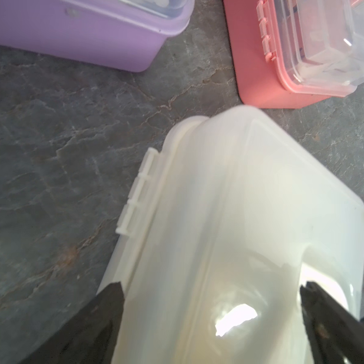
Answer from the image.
what correction lines the end effector up with the purple toolbox at (56, 31)? horizontal and vertical
Measure in centimeters. No need to be exact. Use signs: + is right and up.
Answer: [-10, 11]
